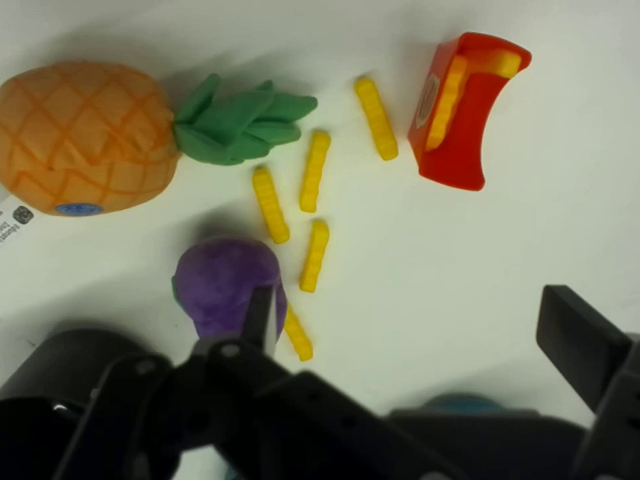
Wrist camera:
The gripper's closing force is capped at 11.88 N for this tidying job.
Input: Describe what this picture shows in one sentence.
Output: A gripper is over a white surface holding a plush pineapple, a purple soft toy, a red fry carton and several loose yellow toy fries.
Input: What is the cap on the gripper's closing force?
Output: 11.88 N
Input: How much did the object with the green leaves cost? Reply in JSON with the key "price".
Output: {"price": "can't tell from the photo"}
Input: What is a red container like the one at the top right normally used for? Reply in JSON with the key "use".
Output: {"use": "holding and serving french fries"}
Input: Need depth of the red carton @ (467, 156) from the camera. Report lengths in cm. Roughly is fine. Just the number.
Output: 27
